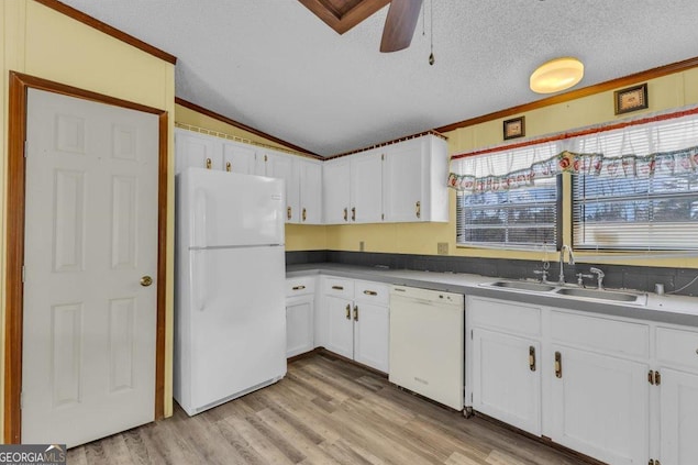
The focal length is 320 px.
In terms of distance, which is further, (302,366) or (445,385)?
(302,366)

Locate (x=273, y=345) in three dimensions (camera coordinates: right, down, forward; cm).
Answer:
(-64, 96, 274)

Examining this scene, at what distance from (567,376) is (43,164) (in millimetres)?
3299

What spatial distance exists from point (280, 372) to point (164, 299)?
1.14 meters

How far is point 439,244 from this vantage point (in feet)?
10.4

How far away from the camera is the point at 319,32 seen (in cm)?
206

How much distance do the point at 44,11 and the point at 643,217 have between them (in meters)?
3.98

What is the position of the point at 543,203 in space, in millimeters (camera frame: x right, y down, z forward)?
(1555, -228, 2582)

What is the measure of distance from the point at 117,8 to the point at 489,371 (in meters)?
3.34

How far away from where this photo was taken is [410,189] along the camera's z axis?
3014 millimetres

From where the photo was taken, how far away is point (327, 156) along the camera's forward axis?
13.2 feet

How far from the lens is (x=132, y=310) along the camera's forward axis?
220 centimetres

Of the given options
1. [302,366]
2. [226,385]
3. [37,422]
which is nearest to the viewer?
[37,422]

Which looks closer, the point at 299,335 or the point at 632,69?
the point at 632,69

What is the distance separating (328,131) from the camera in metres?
3.40

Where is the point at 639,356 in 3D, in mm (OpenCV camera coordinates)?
(1492, 639, 1658)

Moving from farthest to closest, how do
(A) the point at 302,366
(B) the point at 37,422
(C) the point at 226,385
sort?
(A) the point at 302,366 > (C) the point at 226,385 > (B) the point at 37,422

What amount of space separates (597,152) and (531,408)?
70.3 inches

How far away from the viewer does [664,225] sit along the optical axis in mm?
2063

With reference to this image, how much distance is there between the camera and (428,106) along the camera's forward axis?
2.75m

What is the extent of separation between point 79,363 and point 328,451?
163cm

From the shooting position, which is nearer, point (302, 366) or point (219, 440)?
point (219, 440)

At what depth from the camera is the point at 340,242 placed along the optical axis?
4144mm
